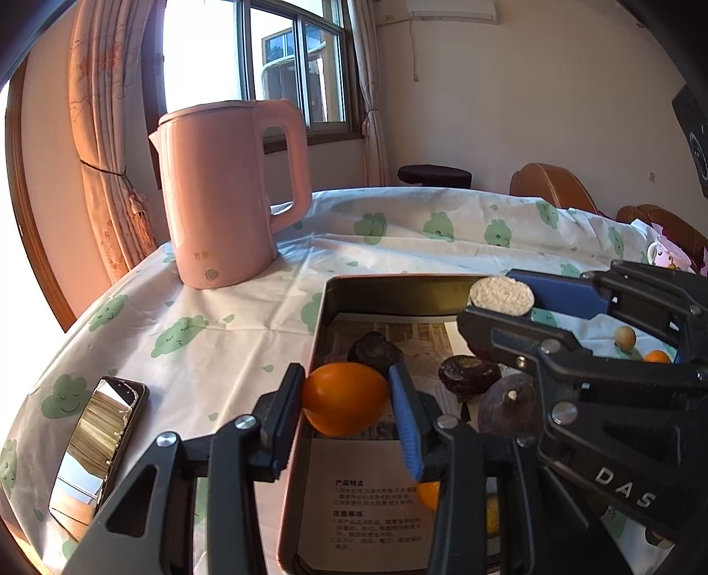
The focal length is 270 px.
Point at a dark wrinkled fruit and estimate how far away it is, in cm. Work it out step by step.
Position in the image: (372, 350)
Edges: (354, 342), (399, 363)
Span in the image = √((399 - 354)² + (363 - 342)²) = 50 px
True span ≈ 3.3 cm
Depth = focal length × true span / span in the image = 270 × 3.3 / 50 = 17.8 cm
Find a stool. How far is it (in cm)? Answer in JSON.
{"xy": [438, 176], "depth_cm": 173.8}
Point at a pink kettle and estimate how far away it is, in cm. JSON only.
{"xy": [210, 146], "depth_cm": 21.6}
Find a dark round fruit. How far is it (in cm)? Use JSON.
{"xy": [509, 410], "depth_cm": 10.8}
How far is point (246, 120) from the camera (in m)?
0.227
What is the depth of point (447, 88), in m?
1.676
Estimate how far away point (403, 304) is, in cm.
22.2
